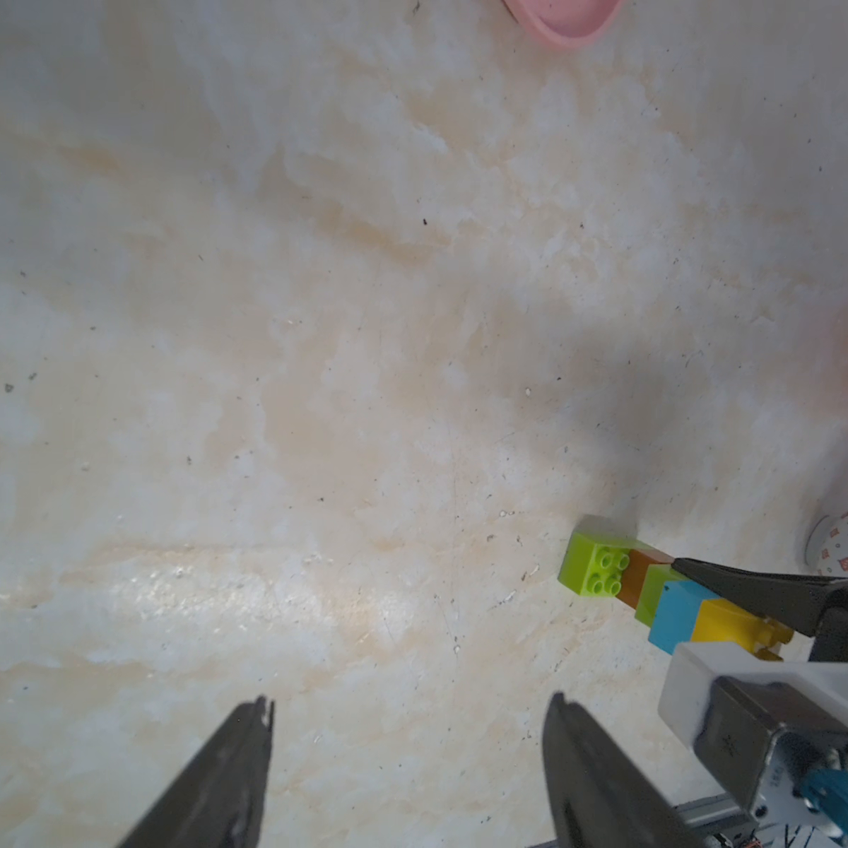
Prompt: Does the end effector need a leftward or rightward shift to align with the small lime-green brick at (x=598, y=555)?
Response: I'm going with right.

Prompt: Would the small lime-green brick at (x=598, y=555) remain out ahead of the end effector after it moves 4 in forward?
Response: yes

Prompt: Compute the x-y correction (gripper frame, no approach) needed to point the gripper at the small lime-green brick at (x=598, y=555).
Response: Move the gripper 4.8 in to the right and 3.7 in down.

